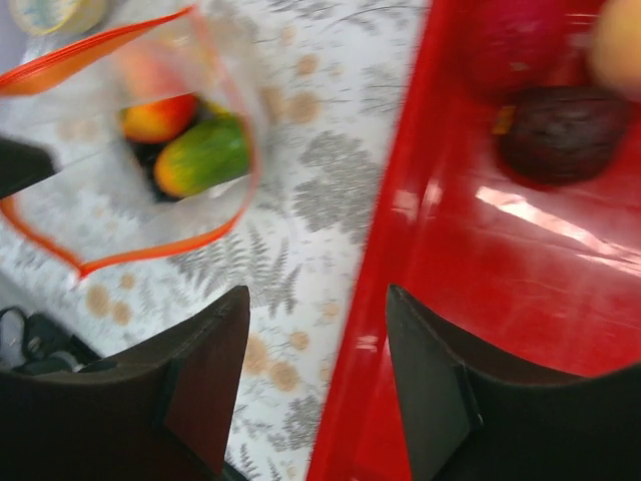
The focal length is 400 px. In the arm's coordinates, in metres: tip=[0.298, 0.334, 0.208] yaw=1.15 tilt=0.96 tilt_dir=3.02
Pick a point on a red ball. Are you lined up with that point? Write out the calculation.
Red ball: at (515, 42)
Going straight down, the gripper lands at: (410, 273)
Offset right in the image: about 0.076 m
Offset up in the image: about 0.141 m
Image right, in the arm's axes = (cos(yaw), sin(yaw)) = (cos(1.15), sin(1.15)) = (0.408, 0.913)
Image up, in the arm's axes = (-sin(yaw), cos(yaw)) = (-0.913, 0.408)
Move = offset right * image right + offset up * image up = 0.076 * (0.408, 0.913) + 0.141 * (-0.913, 0.408) = (-0.098, 0.127) m
Goal = tip + move = (0.298, 0.334) + (-0.098, 0.127) = (0.200, 0.461) m
Distance to move = sqrt((-0.098)^2 + 0.127^2) = 0.160 m
Lined up (within 0.02 m)? 0.160 >= 0.02, so no
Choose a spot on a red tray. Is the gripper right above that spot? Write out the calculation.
Red tray: at (533, 270)
Going straight down, the gripper lands at: (410, 273)
Offset right in the image: about 0.088 m
Offset up in the image: about 0.003 m
Image right, in the arm's axes = (cos(yaw), sin(yaw)) = (cos(1.15), sin(1.15)) = (0.408, 0.913)
Image up, in the arm's axes = (-sin(yaw), cos(yaw)) = (-0.913, 0.408)
Move = offset right * image right + offset up * image up = 0.088 * (0.408, 0.913) + 0.003 * (-0.913, 0.408) = (0.033, 0.082) m
Goal = tip + move = (0.298, 0.334) + (0.033, 0.082) = (0.331, 0.416) m
Distance to move = sqrt(0.033^2 + 0.082^2) = 0.088 m
Lined up (within 0.02 m)? 0.088 >= 0.02, so no
